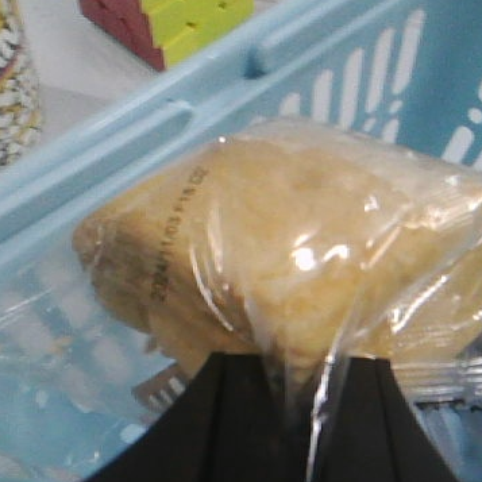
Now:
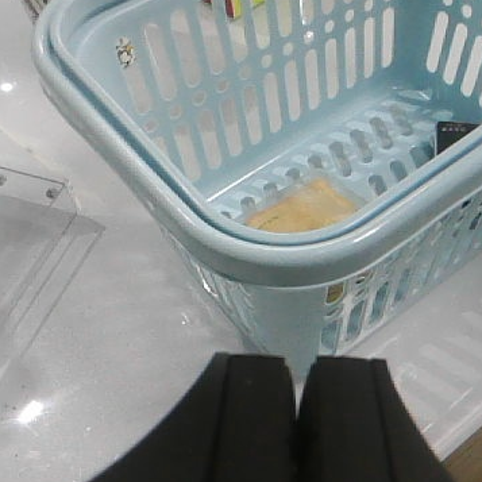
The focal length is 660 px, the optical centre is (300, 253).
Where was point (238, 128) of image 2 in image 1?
hidden
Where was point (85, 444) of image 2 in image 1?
out of view
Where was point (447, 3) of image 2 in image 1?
[475, 120]
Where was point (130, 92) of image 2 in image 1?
[25, 339]
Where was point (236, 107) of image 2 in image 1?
hidden
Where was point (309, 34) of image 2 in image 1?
hidden
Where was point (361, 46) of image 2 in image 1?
hidden
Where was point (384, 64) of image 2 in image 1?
hidden
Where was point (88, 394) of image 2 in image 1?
out of view
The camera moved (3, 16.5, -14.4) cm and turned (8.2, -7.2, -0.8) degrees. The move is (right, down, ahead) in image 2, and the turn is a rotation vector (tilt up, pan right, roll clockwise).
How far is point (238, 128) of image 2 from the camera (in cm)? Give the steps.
In image 1: hidden, so can't triangulate
Depth ≈ 48.1 cm
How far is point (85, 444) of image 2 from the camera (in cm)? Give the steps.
In image 1: out of view, so can't triangulate
Depth ≈ 40.4 cm
